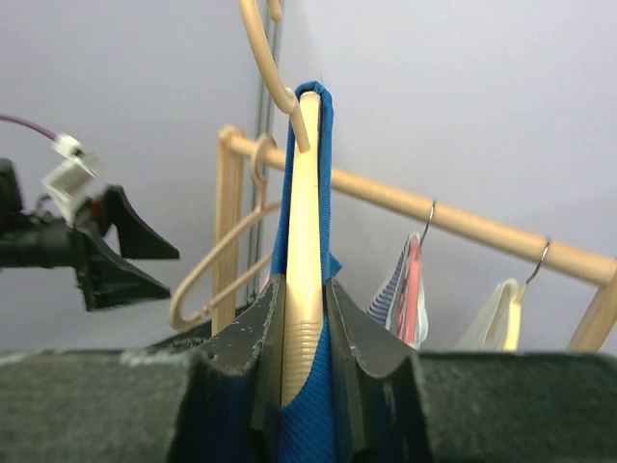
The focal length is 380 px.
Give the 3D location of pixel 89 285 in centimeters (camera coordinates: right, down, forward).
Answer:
(-23.4, 5.2, 39.3)

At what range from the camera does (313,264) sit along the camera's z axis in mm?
140

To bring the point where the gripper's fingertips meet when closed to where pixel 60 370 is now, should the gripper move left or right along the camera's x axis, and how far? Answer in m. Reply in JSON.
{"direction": "left", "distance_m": 0.021}

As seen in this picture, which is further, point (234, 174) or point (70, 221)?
point (234, 174)

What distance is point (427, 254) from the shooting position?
75.6cm

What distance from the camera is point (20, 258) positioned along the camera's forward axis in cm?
39.8

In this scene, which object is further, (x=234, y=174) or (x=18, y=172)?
(x=18, y=172)

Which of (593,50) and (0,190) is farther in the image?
(593,50)

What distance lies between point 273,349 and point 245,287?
113.8cm

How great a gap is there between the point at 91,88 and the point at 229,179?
33.8 centimetres

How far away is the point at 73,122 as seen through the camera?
68.7 centimetres

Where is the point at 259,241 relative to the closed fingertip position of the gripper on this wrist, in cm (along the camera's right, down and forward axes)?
(-15.5, -0.2, 98.4)

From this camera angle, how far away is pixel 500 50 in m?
0.586

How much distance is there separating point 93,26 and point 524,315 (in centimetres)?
90.6

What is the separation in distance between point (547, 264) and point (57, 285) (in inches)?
34.49

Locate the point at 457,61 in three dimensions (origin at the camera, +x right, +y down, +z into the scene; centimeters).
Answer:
(24.6, -29.6, 63.5)

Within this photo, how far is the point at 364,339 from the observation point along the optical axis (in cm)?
8.5

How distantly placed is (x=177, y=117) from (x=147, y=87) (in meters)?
0.087

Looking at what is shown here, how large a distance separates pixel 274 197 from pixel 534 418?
3.391 feet

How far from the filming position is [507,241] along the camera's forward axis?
1.255 ft

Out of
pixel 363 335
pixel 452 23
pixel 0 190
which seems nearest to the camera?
pixel 363 335

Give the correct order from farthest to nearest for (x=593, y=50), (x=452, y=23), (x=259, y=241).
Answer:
(x=259, y=241), (x=452, y=23), (x=593, y=50)

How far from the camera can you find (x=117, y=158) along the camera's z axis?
0.766 meters

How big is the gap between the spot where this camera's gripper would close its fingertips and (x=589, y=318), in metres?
0.341

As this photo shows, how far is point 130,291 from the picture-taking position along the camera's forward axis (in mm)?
420

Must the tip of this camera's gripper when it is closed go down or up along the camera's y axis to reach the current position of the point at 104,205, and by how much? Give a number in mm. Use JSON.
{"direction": "up", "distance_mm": 55}

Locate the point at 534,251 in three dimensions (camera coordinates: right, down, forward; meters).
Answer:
(0.219, 0.015, 0.369)
